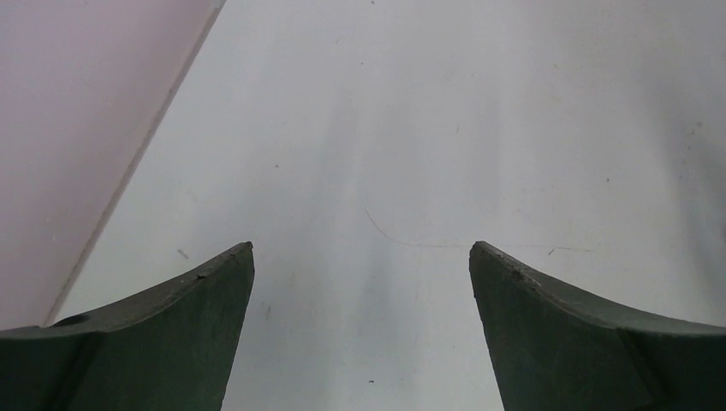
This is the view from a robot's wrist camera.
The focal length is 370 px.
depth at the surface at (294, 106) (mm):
361
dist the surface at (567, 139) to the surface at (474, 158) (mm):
77
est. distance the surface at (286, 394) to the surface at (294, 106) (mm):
252
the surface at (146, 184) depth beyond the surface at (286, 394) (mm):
103
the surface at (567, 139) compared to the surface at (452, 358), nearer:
surface at (452, 358)
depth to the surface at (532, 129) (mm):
309
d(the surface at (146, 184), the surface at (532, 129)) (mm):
347
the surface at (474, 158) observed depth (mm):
303
